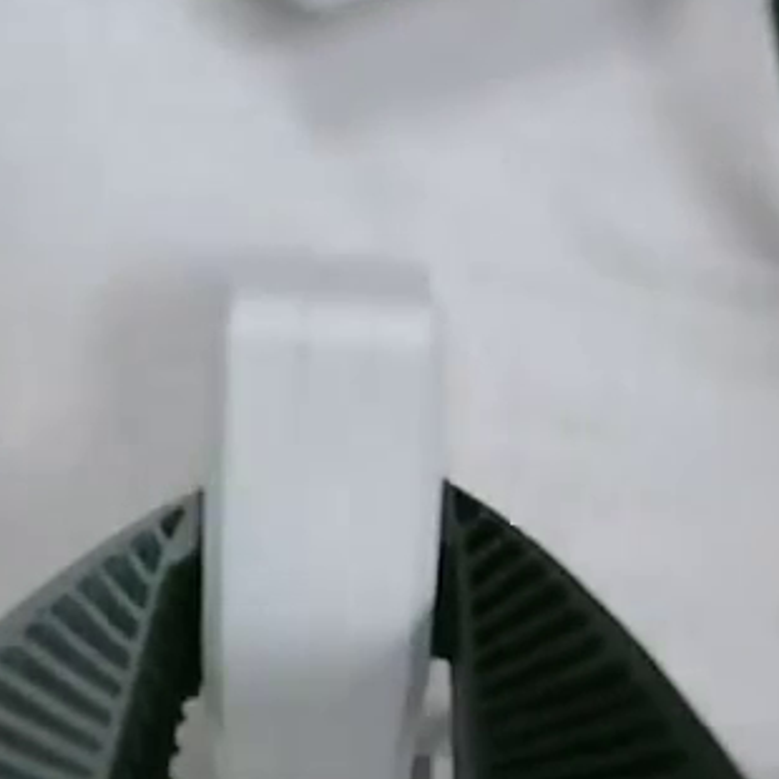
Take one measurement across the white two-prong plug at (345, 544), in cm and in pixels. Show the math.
Real size ≈ 2.2 cm
Edge pixels: (205, 535), (435, 550)
Size in the image = √((435 − 205)² + (550 − 535)²) = 230 px
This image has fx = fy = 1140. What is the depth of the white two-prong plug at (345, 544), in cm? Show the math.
Depth = focal length × real size / size in the image = 1140 × 2.2 / 230 = 10.9 cm
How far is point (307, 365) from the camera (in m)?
0.107
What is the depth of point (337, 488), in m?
0.107
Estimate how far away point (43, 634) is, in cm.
10.2
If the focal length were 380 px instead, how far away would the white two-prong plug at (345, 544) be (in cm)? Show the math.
Depth = focal length × real size / size in the image = 380 × 2.2 / 230 = 3.6 cm
